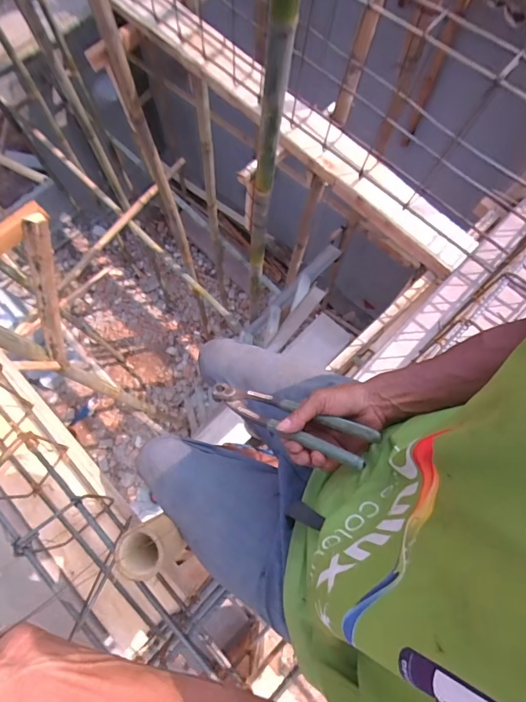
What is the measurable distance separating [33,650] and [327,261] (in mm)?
2020

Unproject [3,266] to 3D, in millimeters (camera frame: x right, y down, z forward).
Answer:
(-1616, -526, 2433)

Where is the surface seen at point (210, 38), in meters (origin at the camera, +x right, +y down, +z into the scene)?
(-0.203, -1.209, 1.513)

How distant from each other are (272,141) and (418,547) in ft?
4.04

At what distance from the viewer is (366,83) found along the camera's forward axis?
115.4 cm

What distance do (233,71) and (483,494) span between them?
1.71m

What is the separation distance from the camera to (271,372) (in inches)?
23.79

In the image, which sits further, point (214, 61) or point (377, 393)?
point (214, 61)

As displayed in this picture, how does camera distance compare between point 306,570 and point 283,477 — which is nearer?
point 306,570

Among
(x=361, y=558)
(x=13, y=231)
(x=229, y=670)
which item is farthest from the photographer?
(x=13, y=231)

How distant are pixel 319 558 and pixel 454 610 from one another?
6.76 inches

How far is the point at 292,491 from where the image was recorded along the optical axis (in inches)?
20.00

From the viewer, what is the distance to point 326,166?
1353 mm

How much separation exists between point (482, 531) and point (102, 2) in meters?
1.97

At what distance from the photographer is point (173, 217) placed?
103.38 inches

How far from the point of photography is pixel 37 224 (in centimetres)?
106.7

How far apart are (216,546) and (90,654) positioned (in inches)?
8.38

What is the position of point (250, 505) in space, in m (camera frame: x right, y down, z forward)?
(-0.016, 0.207, 0.525)

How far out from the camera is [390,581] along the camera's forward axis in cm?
26.0

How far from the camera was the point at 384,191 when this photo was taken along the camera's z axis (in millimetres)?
1276

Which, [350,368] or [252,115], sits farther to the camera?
[252,115]

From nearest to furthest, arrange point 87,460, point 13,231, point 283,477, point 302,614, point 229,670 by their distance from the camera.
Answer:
point 302,614 < point 283,477 < point 229,670 < point 87,460 < point 13,231

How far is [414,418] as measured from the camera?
0.44 meters
